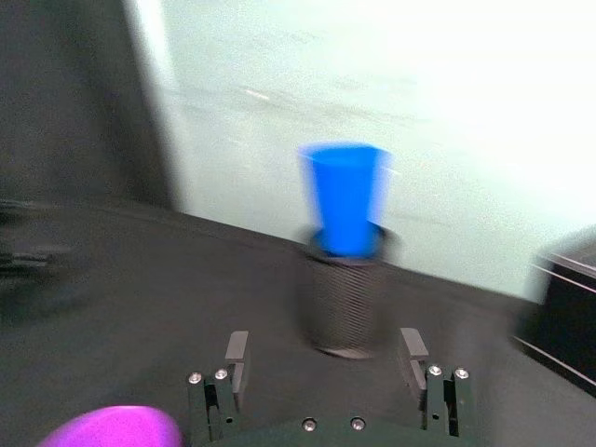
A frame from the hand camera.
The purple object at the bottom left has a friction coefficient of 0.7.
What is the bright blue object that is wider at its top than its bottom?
Cup
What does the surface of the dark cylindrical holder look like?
It has a fine mesh-like texture.
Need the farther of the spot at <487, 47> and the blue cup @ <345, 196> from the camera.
the spot at <487, 47>
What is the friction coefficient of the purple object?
0.7
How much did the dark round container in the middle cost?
Can't tell from the photo
